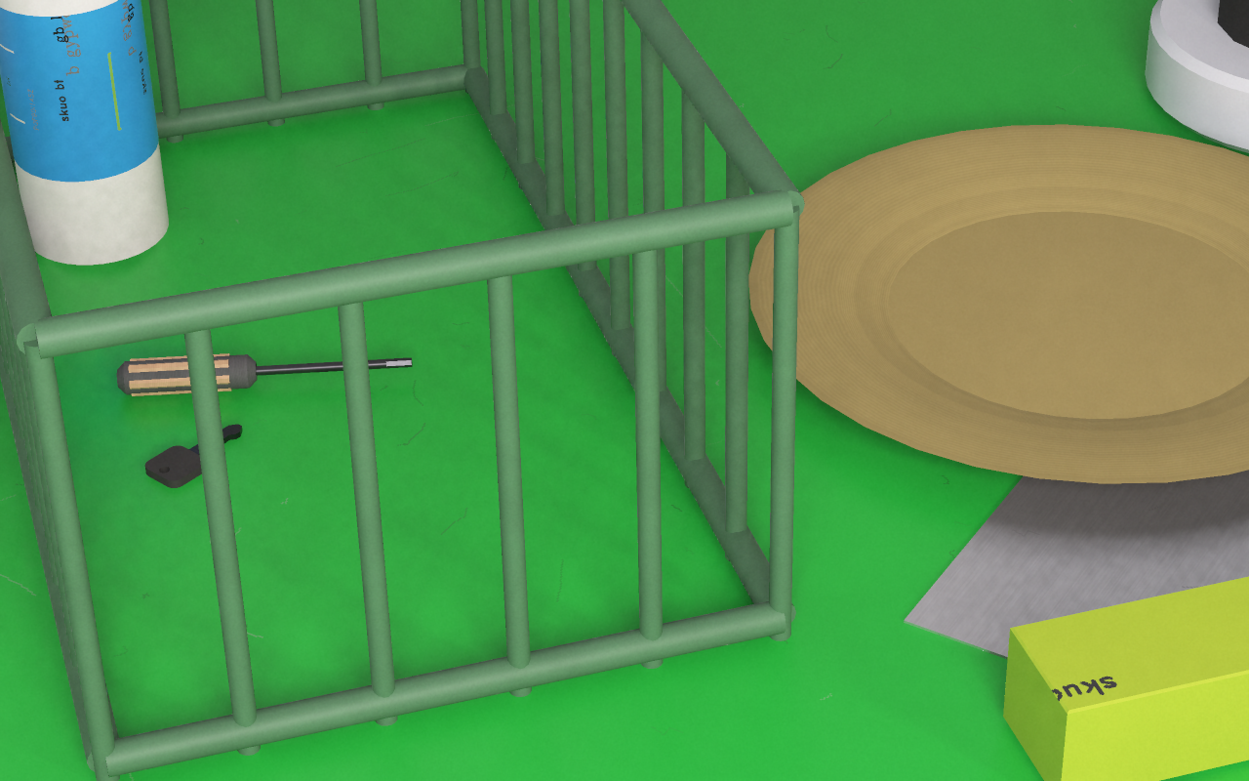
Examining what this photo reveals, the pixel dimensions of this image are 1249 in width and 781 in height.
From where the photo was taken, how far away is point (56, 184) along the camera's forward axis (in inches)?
45.17

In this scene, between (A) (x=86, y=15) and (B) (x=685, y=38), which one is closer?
(B) (x=685, y=38)

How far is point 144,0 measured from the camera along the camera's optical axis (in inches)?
53.99

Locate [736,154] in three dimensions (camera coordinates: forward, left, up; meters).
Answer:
(0.888, -0.035, 0.075)

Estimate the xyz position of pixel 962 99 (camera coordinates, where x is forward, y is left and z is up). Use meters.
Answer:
(1.273, -0.154, 0.132)

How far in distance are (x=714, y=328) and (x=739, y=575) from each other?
170mm

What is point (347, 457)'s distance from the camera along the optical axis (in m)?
1.051

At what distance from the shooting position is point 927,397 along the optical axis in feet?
3.467

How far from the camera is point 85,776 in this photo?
907 millimetres

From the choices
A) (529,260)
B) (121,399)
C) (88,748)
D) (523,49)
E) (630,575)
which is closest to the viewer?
(529,260)

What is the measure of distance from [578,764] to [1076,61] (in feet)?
1.738

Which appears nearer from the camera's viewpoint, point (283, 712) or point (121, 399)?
point (283, 712)

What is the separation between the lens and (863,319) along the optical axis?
1107mm

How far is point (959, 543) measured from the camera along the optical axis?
1000 millimetres

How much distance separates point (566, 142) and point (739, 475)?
1.035ft

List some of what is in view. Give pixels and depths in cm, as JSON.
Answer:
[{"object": "plate", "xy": [1032, 301], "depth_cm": 112.2}]

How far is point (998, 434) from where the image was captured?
1.034m

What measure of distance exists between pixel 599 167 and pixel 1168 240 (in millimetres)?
249
